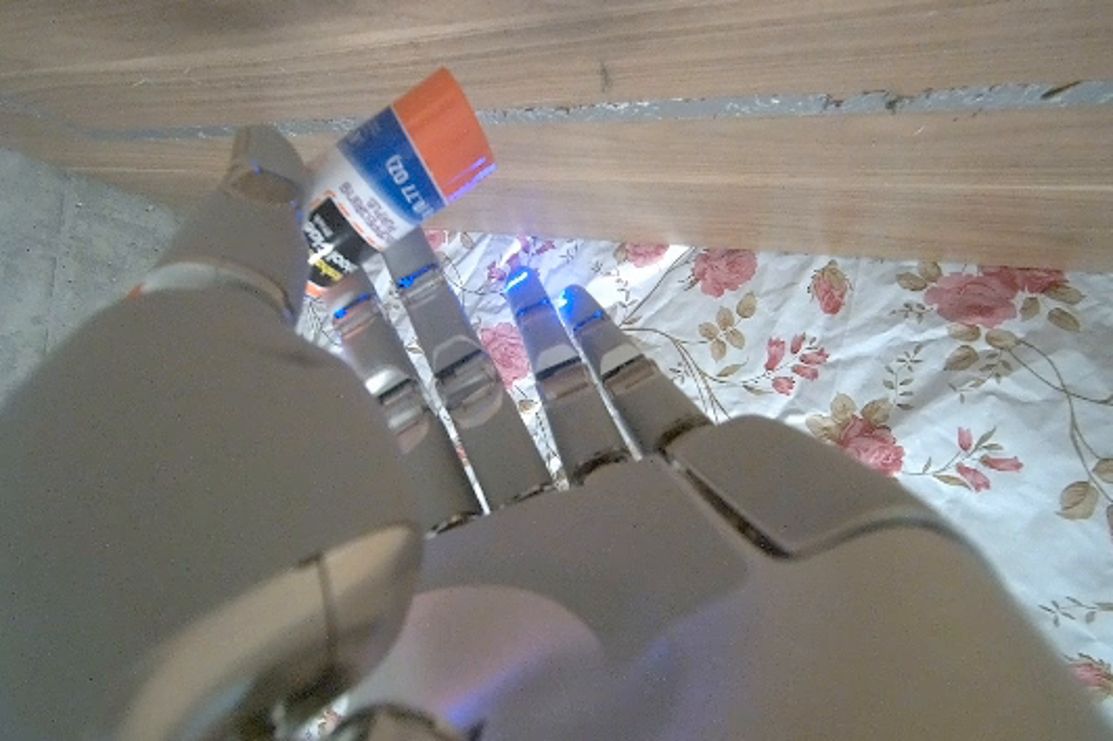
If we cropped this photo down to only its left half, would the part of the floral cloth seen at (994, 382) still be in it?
no
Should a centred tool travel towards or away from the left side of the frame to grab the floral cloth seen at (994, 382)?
away from
